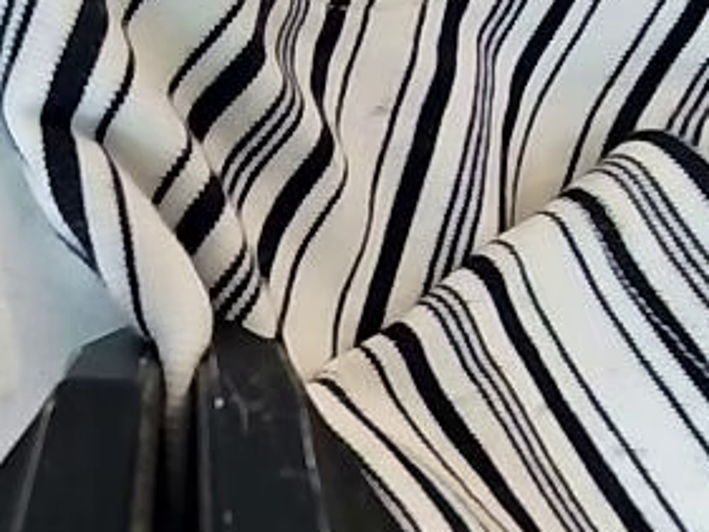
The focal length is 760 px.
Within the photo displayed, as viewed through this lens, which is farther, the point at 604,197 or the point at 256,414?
the point at 604,197

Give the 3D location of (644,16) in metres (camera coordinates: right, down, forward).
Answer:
(0.052, -0.046, 0.159)

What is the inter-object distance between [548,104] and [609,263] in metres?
0.036

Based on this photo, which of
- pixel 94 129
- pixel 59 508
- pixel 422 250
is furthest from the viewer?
pixel 422 250

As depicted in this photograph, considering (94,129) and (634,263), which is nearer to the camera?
(94,129)

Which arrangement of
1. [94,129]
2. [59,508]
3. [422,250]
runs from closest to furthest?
[59,508]
[94,129]
[422,250]

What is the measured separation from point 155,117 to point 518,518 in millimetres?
71

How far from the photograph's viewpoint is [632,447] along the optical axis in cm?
11.4

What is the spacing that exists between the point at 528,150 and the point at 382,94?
0.099 ft

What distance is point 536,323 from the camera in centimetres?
11.8

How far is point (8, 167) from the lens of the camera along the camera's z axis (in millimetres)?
87

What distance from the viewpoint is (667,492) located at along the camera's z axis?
11.3cm

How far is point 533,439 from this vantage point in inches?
4.39

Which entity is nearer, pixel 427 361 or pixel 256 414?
pixel 256 414

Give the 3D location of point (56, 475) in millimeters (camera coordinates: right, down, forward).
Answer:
(-25, 18, 60)

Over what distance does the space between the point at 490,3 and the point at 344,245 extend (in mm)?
57

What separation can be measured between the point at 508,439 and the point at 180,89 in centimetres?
6.5

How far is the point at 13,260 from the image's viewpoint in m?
0.088

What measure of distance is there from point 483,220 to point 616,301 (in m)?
0.023

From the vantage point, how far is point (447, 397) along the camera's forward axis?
0.111 meters

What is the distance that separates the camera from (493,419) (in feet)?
0.366

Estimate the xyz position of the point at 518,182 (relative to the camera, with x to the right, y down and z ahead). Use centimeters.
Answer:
(2.7, -1.4, 13.7)

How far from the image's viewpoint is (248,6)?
102 mm
